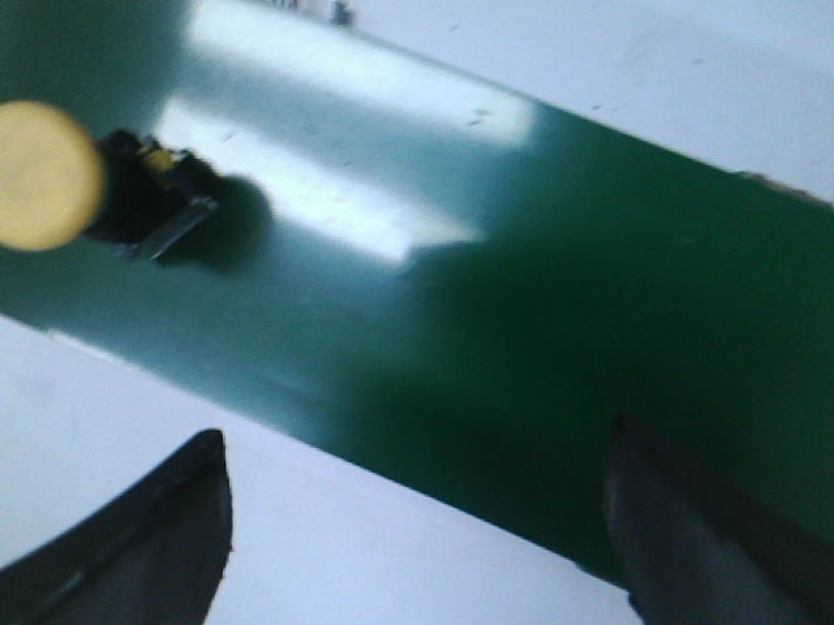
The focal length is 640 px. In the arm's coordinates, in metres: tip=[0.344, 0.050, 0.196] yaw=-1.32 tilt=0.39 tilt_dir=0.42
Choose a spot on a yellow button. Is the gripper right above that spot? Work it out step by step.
Yellow button: pixel (46, 176)
Where the gripper would land: (443, 393)
Gap right in the image: about -0.095 m
Gap up in the image: about 0.066 m
Image right, in the arm's axes = (cos(yaw), sin(yaw)) = (cos(-1.32), sin(-1.32)) = (0.248, -0.969)
Image up, in the arm's axes = (-sin(yaw), cos(yaw)) = (0.969, 0.248)
Move = gap right * image right + gap up * image up = -0.095 * (0.248, -0.969) + 0.066 * (0.969, 0.248) = (0.040, 0.108) m
New position = tip + move = (0.344, 0.050) + (0.040, 0.108) = (0.384, 0.158) m
Length of the move = sqrt(0.040^2 + 0.108^2) = 0.115 m
Lined up (within 0.02 m)? 0.115 >= 0.02, so no
